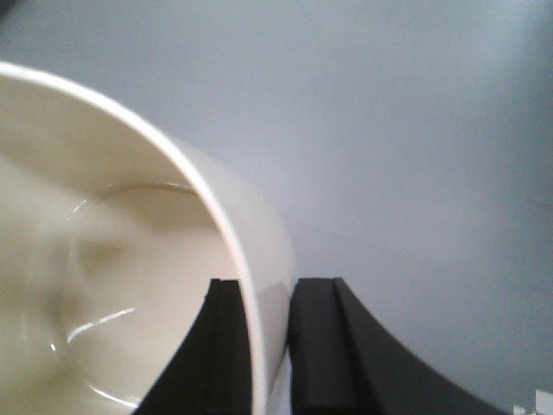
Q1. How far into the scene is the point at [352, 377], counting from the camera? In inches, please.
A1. 3 inches

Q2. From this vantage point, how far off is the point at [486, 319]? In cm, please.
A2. 106 centimeters

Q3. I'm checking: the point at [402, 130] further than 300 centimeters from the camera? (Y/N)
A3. N

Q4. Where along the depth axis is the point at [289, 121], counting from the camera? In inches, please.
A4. 59 inches

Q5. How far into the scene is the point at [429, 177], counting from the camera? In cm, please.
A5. 130 centimeters

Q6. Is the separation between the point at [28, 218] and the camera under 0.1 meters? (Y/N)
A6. N

